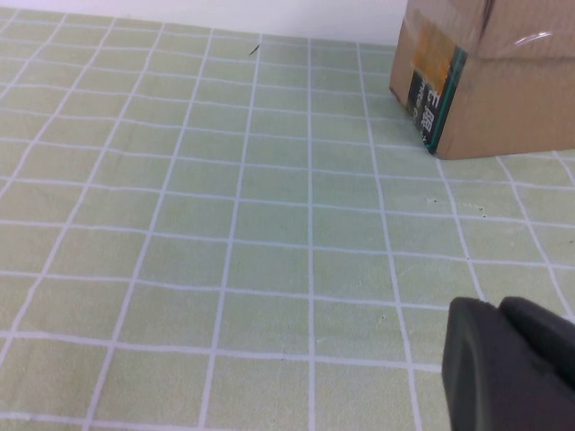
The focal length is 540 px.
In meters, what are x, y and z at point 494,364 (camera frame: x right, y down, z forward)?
(0.031, 0.021, 0.081)

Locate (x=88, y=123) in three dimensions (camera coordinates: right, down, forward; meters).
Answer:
(-0.143, -0.073, 0.400)

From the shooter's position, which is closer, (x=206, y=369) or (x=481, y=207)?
(x=206, y=369)

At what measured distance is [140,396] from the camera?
0.239 meters

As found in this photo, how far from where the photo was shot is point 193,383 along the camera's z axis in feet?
0.805

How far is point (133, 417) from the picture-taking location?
0.232m

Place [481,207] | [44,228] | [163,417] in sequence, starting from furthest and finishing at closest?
[481,207] → [44,228] → [163,417]

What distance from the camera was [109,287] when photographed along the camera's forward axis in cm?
28.5

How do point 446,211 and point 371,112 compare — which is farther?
point 371,112

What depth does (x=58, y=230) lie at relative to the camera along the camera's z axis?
31.5 cm

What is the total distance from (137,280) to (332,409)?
4.81 inches

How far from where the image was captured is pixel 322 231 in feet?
1.068

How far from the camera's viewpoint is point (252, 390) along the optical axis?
245 millimetres

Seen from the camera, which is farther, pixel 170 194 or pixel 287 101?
pixel 287 101

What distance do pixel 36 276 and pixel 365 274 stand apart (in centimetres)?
17.6

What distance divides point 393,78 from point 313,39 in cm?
11.9

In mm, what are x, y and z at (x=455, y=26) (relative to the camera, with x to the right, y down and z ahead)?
(109, -125, 347)

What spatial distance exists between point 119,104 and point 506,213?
29.1 cm

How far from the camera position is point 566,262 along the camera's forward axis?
1.039 ft

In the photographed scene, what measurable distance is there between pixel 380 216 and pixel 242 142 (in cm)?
11.9

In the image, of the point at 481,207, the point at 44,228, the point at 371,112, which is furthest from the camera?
the point at 371,112

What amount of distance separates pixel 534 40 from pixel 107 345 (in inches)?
11.82

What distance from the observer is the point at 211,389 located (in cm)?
24.4
